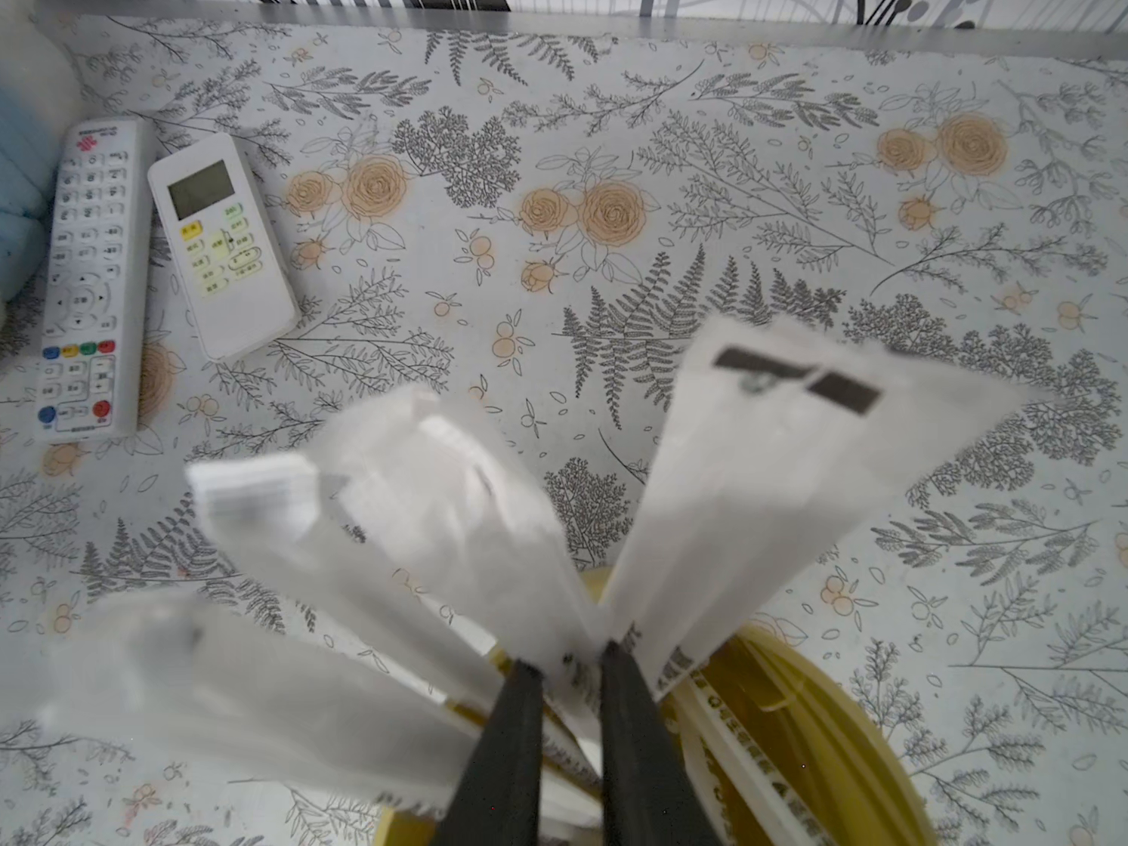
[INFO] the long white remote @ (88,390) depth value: 27.4 cm
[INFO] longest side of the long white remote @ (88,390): 17.9 cm
